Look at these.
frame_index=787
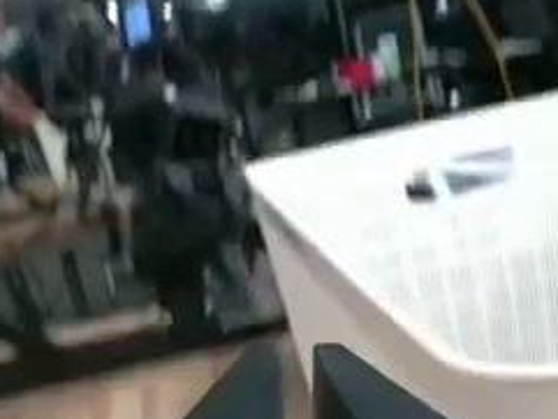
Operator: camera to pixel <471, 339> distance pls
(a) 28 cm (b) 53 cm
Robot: b
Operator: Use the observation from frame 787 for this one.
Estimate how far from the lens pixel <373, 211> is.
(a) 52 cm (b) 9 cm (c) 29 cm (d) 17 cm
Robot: a
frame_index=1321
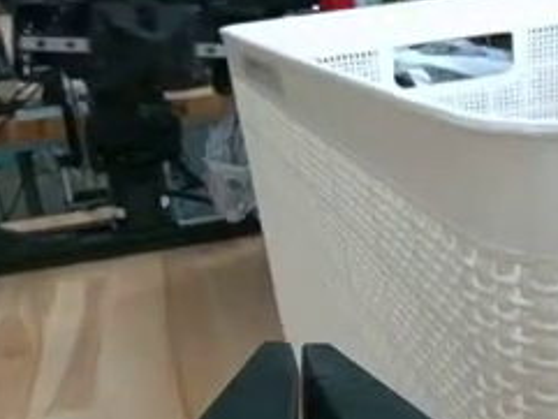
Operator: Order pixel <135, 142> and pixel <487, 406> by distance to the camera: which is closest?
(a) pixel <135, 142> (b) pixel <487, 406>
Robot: b
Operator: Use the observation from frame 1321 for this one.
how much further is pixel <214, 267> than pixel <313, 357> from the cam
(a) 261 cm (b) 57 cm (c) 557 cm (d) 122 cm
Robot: b
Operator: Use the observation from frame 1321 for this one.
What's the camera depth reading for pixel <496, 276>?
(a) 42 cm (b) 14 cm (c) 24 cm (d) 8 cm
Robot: b
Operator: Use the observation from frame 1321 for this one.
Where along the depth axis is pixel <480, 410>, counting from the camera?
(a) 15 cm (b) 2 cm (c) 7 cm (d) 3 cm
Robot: a
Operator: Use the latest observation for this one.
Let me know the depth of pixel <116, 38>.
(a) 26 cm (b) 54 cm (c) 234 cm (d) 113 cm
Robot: b
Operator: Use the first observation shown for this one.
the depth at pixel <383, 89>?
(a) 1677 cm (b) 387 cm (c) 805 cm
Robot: b
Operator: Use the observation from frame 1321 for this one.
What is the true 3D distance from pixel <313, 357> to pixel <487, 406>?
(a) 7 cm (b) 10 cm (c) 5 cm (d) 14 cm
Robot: a
